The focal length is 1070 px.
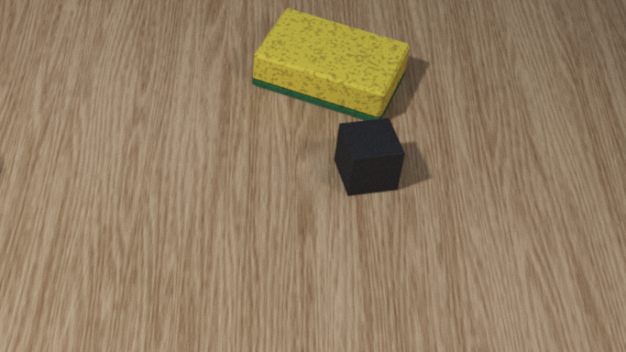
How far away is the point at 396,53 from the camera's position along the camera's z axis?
2.630 ft

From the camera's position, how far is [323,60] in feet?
2.59

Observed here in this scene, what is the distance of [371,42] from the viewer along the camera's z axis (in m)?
0.81

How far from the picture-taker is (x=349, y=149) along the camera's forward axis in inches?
28.15

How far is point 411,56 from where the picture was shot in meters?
0.85

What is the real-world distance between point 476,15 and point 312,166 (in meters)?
0.24

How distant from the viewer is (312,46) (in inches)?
31.45

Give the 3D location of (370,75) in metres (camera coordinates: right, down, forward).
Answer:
(0.042, -0.073, 0.780)

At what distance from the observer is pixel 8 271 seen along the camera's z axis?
0.66 m

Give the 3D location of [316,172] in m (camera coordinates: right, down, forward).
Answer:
(0.003, -0.002, 0.747)

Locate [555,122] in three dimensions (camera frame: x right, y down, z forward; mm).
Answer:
(183, -40, 808)

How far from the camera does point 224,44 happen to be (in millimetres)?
840

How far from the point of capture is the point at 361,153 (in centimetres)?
71.2
